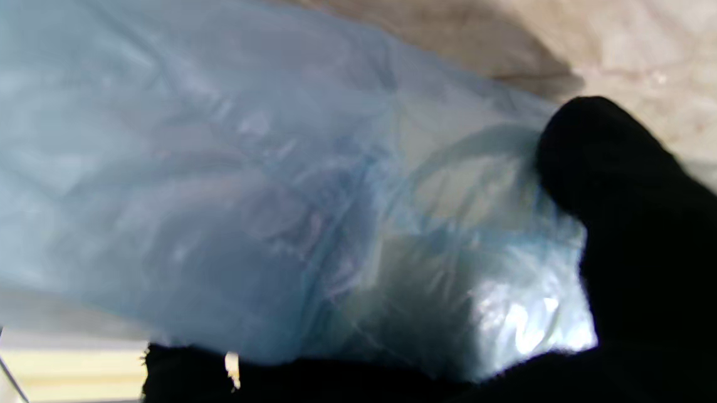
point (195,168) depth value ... 0.083m
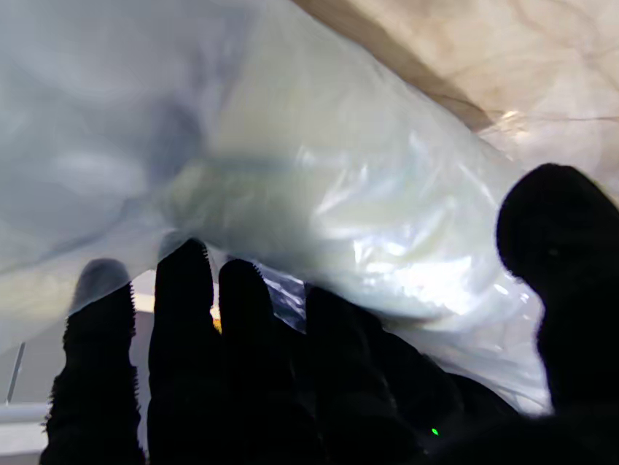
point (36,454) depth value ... 0.367m
